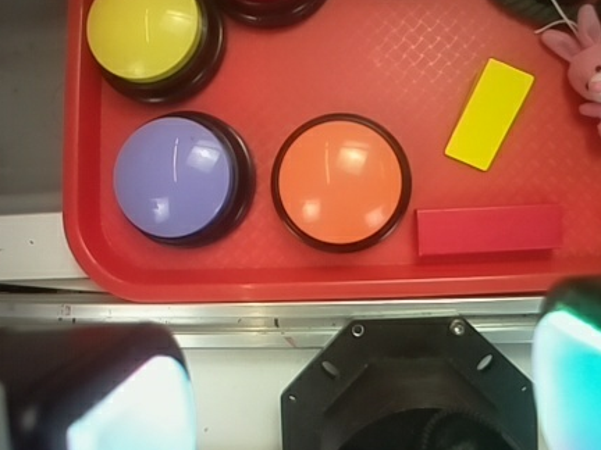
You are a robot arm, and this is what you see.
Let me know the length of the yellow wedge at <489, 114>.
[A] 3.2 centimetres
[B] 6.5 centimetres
B

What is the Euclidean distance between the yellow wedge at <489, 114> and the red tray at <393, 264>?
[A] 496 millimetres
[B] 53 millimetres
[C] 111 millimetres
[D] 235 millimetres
C

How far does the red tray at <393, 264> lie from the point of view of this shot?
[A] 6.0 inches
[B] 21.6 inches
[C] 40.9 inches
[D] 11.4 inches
D

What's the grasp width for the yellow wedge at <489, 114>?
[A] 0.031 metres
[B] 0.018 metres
A

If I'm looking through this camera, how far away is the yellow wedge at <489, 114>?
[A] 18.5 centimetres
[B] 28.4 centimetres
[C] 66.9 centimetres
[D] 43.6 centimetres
B

